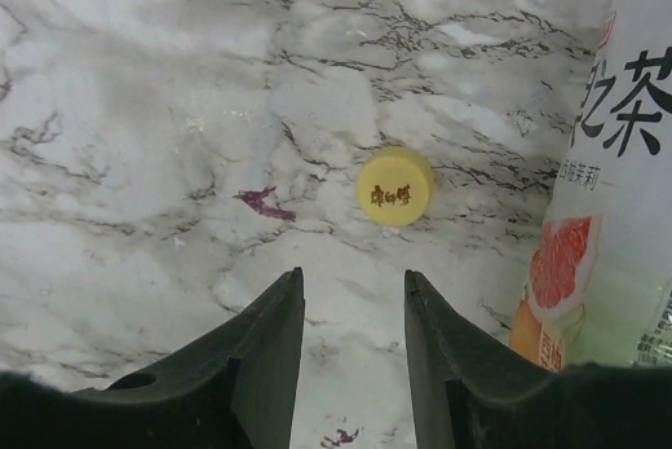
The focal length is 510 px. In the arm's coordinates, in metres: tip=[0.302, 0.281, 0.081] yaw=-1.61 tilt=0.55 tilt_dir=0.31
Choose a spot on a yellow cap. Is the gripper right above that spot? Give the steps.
Yellow cap: at (396, 181)
Going straight down, the gripper lands at: (386, 217)
Gap right in the picture ≈ 0.004 m
Gap up in the picture ≈ 0.015 m
Picture right, in the arm's axes = (cos(yaw), sin(yaw)) = (cos(-1.61), sin(-1.61)) = (-0.039, -0.999)
Picture up, in the arm's axes = (-sin(yaw), cos(yaw)) = (0.999, -0.039)
Move = gap right × picture right + gap up × picture up = 0.004 × (-0.039, -0.999) + 0.015 × (0.999, -0.039) = (0.015, -0.005) m
Goal = tip + move = (0.302, 0.281) + (0.015, -0.005) = (0.317, 0.276) m
Distance to move = √(0.015² + (-0.005)²) = 0.016 m
Lined up (within 0.02 m)? 0.016 < 0.02, so yes
